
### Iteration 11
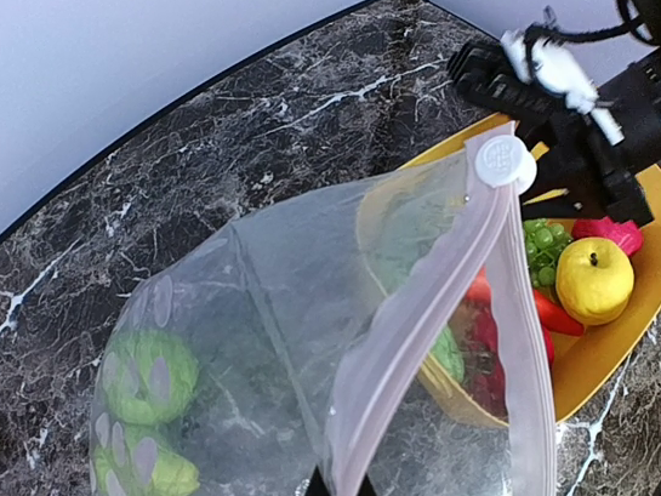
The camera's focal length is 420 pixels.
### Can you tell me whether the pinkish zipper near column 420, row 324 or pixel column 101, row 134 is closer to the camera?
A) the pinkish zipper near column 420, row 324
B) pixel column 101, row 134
A

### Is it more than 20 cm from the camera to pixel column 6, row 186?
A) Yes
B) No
A

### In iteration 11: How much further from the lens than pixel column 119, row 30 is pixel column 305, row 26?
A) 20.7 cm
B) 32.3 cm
A

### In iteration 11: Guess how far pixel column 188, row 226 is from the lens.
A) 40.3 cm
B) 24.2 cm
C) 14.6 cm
A


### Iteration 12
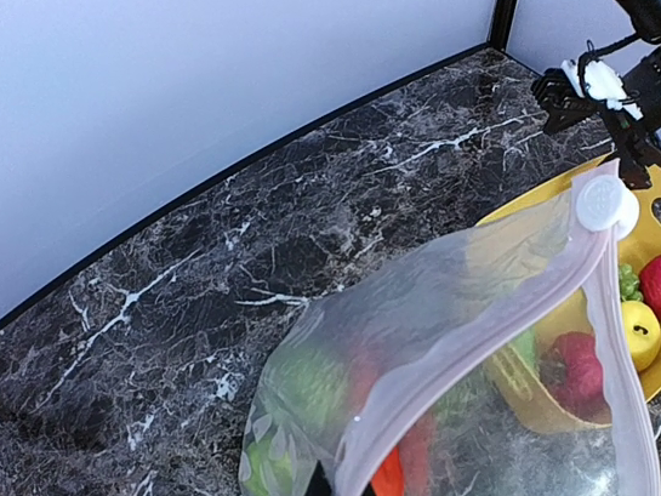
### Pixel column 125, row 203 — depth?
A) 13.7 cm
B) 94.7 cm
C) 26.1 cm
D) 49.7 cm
D

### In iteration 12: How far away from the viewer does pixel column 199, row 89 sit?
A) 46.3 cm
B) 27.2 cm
A

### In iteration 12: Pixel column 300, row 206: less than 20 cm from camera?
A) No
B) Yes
A

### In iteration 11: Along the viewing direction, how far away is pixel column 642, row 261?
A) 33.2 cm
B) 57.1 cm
A

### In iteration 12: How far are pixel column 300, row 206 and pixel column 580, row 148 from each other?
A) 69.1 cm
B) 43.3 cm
B

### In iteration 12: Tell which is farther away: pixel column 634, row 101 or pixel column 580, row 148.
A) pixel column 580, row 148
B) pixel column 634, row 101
A

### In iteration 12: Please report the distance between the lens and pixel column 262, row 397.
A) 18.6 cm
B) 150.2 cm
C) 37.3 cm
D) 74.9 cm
C

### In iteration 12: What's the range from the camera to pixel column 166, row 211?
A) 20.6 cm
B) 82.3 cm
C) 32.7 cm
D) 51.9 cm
D

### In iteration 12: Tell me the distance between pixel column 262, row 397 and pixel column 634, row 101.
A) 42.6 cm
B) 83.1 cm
A

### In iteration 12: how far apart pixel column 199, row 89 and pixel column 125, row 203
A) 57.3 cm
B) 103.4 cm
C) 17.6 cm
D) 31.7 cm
C

